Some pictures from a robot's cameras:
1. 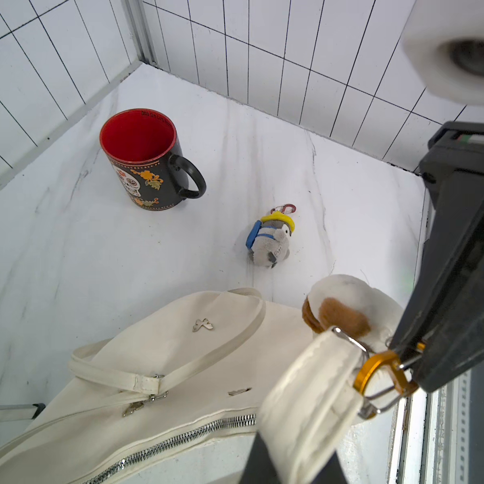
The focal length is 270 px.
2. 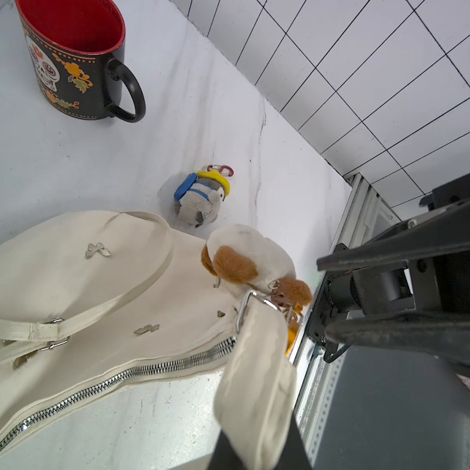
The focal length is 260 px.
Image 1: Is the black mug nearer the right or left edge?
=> left
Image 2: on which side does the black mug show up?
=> left
